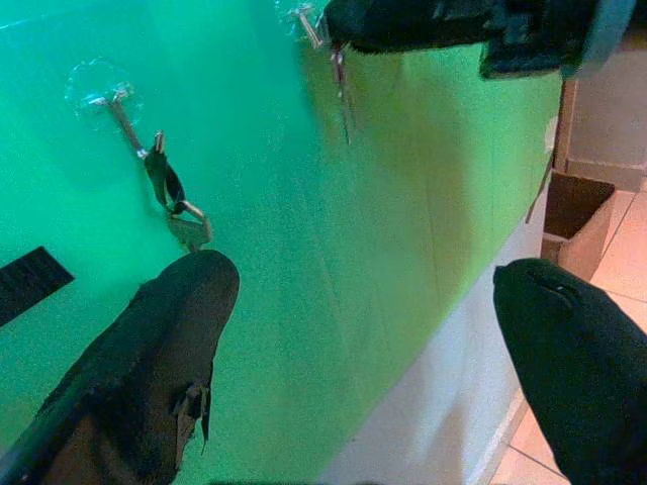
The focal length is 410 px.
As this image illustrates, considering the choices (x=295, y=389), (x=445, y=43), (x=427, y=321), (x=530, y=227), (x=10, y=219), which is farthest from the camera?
(x=530, y=227)

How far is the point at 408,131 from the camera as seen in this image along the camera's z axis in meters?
0.283

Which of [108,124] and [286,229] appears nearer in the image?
[108,124]

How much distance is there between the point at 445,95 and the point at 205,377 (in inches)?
11.23

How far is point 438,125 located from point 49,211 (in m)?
0.261

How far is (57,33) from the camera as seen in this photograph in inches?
4.86

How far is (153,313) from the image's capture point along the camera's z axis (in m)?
0.070

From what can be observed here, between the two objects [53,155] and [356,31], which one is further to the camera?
[356,31]

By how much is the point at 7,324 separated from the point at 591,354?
0.161m

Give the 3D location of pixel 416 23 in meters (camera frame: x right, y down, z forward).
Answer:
(0.037, -0.090, 0.169)

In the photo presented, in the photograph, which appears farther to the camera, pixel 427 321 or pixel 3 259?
pixel 427 321

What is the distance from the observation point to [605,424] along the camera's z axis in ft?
0.206

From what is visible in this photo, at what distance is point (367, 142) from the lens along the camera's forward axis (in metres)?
0.253

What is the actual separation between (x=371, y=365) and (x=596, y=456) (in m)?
0.280

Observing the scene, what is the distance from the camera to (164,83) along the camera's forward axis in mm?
150

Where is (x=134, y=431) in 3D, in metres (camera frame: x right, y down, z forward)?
(-0.028, 0.027, 0.059)

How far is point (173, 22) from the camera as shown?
0.148 meters

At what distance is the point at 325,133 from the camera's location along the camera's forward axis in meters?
0.224

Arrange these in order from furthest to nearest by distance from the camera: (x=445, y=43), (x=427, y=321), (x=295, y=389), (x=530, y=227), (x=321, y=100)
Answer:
(x=530, y=227), (x=427, y=321), (x=295, y=389), (x=321, y=100), (x=445, y=43)

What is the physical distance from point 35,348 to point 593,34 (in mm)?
230

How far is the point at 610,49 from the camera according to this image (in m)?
0.155

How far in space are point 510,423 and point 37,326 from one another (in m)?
0.898

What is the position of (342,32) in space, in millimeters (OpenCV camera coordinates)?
(7, -95, 186)
